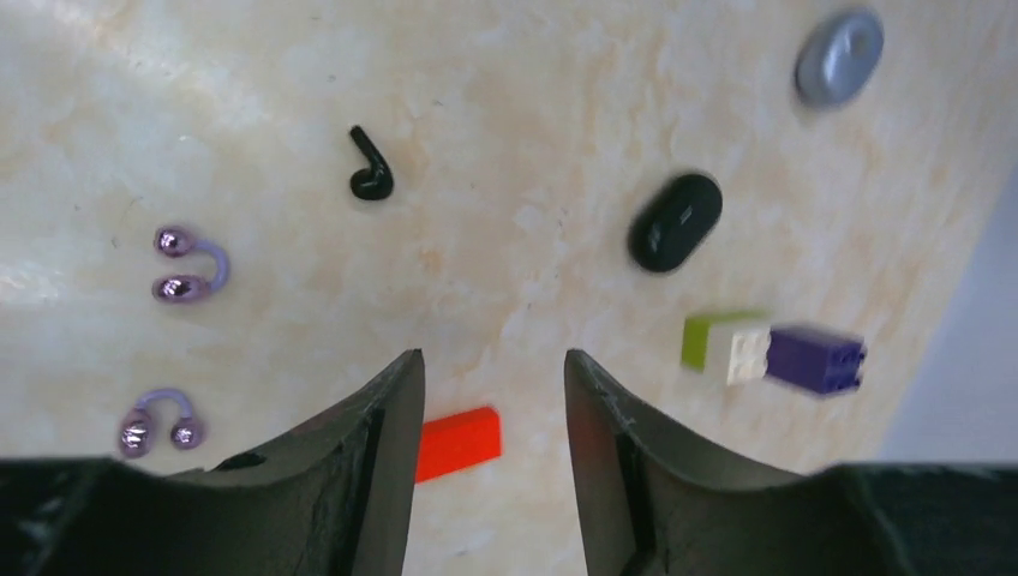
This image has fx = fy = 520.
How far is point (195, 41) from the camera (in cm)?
19.4
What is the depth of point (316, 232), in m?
0.226
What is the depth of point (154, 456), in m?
0.215
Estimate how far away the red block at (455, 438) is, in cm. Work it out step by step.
Real span ≈ 2.8 cm
Endpoints: (449, 416), (464, 469)
Apparent span = √((464 - 449)² + (469 - 416)²) = 55 px
Distance from the camera = focal length × real span / apparent span = 520 × 2.8 / 55 = 26.5 cm
